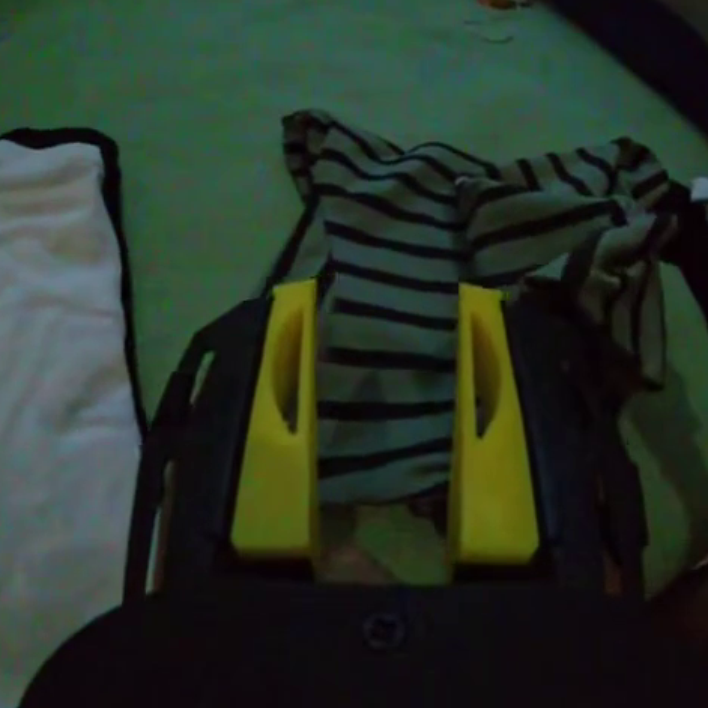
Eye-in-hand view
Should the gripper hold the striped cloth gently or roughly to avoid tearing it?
Gently
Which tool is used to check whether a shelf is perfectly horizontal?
A spirit level
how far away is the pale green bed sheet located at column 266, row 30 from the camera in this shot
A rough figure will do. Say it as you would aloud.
Sixty-seven centimetres
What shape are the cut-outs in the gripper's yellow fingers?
Long, pointed teardrops
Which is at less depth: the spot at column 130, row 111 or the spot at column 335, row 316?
The spot at column 335, row 316
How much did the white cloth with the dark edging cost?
The photo can't tell us what the white cloth cost.
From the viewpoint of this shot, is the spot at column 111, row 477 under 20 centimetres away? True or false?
False
